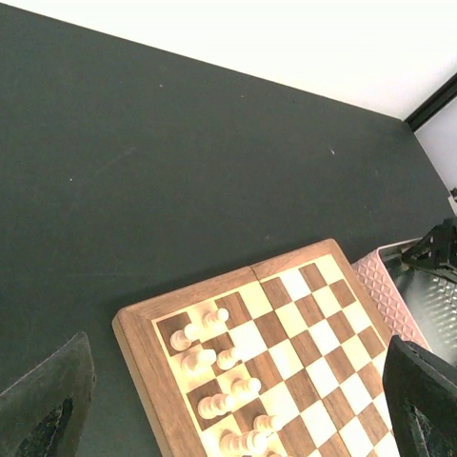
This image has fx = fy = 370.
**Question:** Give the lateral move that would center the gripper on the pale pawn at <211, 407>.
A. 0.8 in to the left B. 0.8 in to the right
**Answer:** A

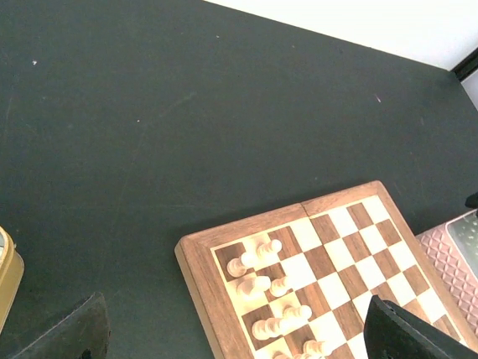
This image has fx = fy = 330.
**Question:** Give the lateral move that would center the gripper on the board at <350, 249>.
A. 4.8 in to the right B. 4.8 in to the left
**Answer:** A

